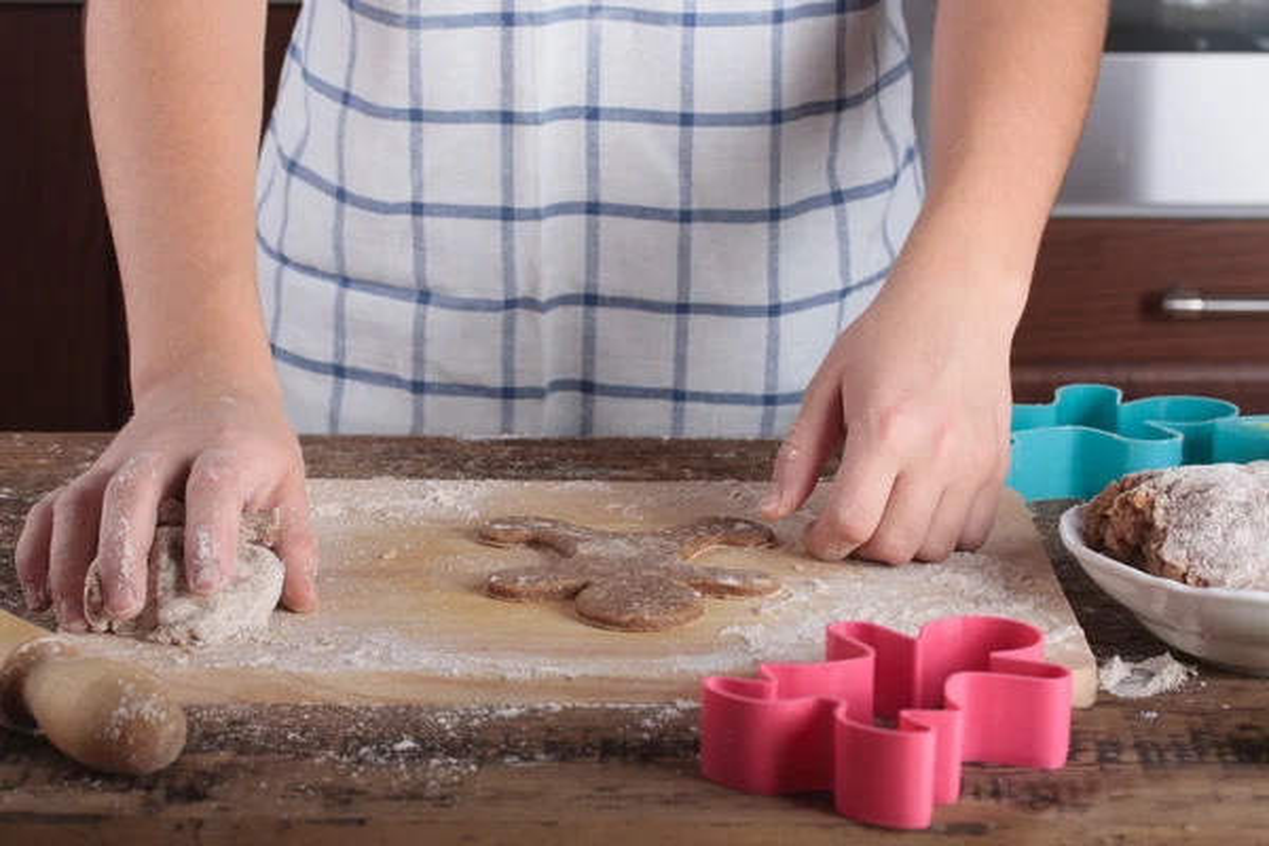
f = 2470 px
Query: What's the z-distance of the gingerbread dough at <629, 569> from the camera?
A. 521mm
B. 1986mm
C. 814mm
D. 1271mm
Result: C
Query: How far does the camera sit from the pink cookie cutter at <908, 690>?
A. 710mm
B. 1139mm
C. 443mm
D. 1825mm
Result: A
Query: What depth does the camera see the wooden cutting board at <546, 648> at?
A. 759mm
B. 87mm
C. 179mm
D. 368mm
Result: A
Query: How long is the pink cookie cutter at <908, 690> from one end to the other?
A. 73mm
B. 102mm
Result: B
